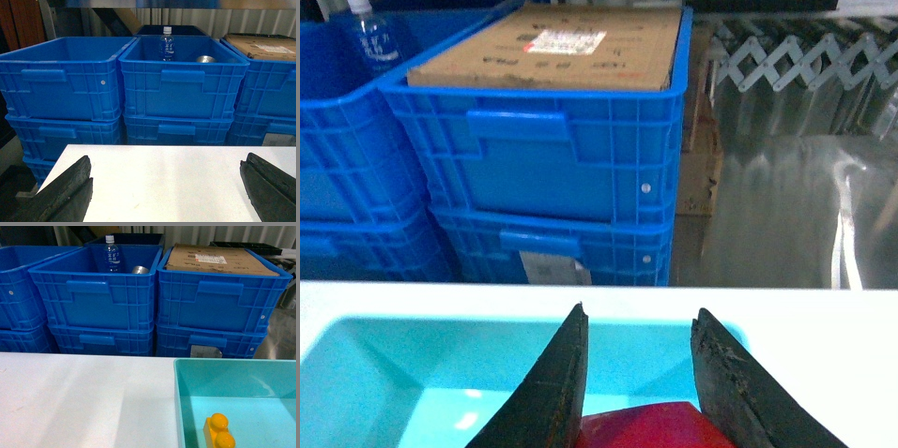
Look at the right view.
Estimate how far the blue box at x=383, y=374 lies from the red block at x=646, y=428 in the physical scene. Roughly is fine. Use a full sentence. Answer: The Euclidean distance from the red block at x=646, y=428 to the blue box at x=383, y=374 measures 33 centimetres.
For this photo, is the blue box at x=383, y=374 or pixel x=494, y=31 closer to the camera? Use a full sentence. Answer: Between pixel x=494, y=31 and the blue box at x=383, y=374, the nearer to the camera turns out to be the blue box at x=383, y=374.
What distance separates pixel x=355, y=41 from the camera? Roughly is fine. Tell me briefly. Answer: The distance from the camera to pixel x=355, y=41 is 72 centimetres.
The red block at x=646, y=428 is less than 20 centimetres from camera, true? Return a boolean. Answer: True
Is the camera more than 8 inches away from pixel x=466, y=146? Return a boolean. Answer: True
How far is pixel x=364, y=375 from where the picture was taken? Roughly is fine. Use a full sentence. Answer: Relative to the camera, pixel x=364, y=375 sits at a depth of 31 centimetres.
